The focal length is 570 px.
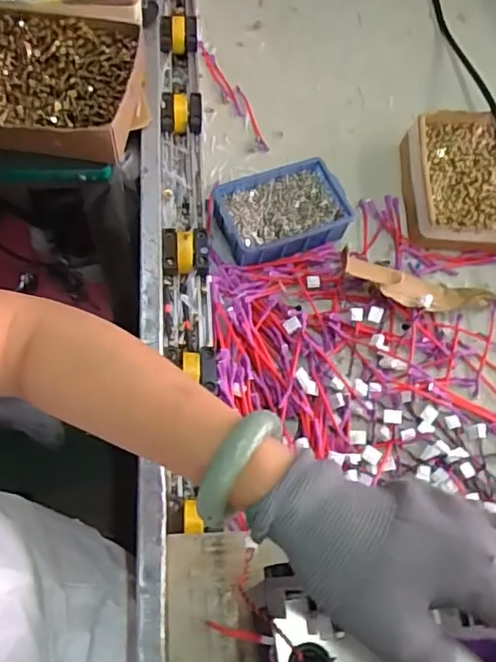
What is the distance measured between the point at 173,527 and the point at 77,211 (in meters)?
0.57

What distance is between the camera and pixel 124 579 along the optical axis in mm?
582

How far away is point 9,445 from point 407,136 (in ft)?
3.25

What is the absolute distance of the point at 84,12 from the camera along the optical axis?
660 millimetres

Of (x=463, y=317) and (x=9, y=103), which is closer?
(x=9, y=103)

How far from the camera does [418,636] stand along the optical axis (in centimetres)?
25.3

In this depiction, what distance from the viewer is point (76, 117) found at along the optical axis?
0.62m

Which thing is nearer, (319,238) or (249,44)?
(319,238)

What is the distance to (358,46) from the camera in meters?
0.90

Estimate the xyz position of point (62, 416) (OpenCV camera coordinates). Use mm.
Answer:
(-120, 55, 356)

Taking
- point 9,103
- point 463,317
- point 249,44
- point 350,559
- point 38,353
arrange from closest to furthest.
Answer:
point 350,559, point 38,353, point 9,103, point 463,317, point 249,44

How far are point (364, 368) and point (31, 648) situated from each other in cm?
41.9

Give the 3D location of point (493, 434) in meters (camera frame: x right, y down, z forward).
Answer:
(0.254, 0.107, 0.617)

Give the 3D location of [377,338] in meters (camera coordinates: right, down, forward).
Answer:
(0.141, 0.008, 0.642)

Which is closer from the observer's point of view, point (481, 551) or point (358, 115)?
point (481, 551)

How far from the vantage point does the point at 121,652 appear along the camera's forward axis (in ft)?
1.79

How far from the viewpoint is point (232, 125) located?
0.80 meters

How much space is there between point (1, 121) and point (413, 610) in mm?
590

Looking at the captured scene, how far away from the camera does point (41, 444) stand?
1221mm

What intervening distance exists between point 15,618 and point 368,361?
425 mm

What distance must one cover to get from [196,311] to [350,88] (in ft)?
1.51

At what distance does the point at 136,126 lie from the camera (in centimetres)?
66.6

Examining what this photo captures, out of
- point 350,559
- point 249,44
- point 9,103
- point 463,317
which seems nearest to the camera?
point 350,559
